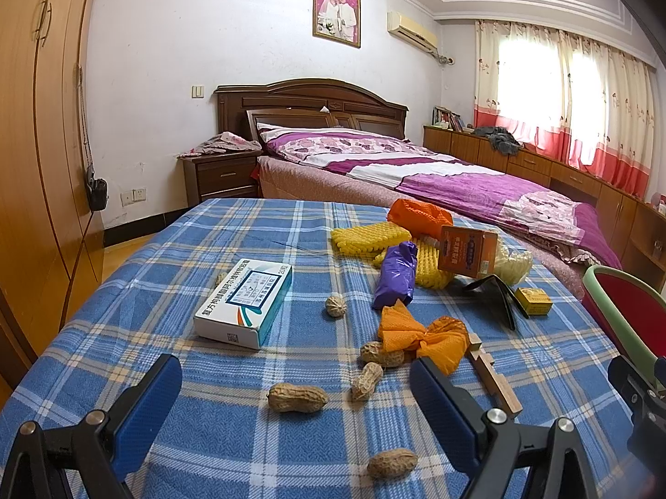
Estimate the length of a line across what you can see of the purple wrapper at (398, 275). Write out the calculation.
True size ≈ 3.0 cm
Edges: (380, 272), (414, 279)
Size in pixels = √((414 - 380)² + (279 - 272)²) = 35 px
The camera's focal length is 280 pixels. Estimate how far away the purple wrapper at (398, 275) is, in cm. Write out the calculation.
Distance = focal length · true size / size in pixels = 280 · 3.0 / 35 = 24.0 cm
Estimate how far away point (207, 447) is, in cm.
12.3
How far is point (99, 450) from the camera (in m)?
0.048
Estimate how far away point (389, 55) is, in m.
2.209
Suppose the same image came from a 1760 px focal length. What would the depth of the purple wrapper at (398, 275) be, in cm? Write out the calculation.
Distance = focal length · true size / size in pixels = 1760 · 3.0 / 35 = 150.9 cm
